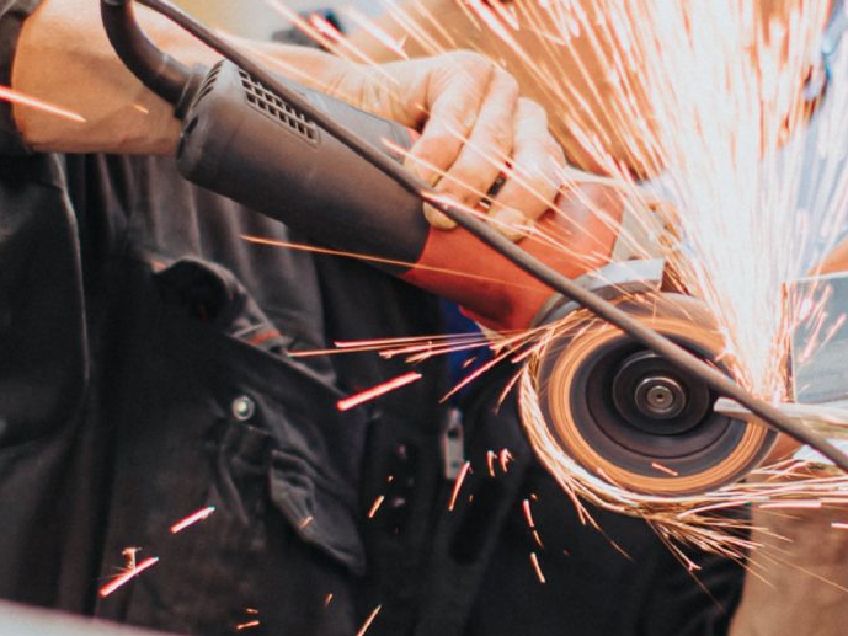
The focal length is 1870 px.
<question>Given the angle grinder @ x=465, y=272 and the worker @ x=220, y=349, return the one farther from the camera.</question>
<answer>the worker</answer>
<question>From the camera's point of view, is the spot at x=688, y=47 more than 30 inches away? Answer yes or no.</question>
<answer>yes</answer>
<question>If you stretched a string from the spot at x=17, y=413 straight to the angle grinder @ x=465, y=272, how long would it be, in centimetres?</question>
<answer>29.7 centimetres</answer>
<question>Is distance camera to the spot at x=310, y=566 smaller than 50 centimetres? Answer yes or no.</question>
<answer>no</answer>
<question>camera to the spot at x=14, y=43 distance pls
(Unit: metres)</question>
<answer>0.704 metres</answer>
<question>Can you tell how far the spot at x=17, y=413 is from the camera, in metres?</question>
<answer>0.836 metres</answer>
